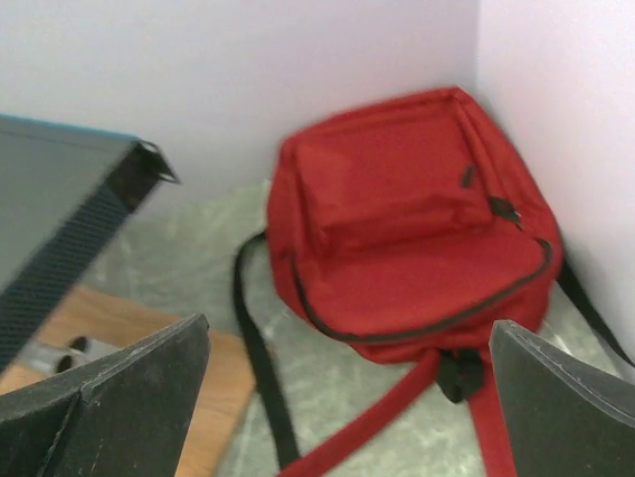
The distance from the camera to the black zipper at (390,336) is 19.9 inches.
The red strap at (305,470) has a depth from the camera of 19.9 inches.
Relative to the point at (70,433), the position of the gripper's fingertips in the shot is higher.
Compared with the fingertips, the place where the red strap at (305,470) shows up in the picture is lower.
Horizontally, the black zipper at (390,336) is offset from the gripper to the right.
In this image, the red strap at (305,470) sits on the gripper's left.
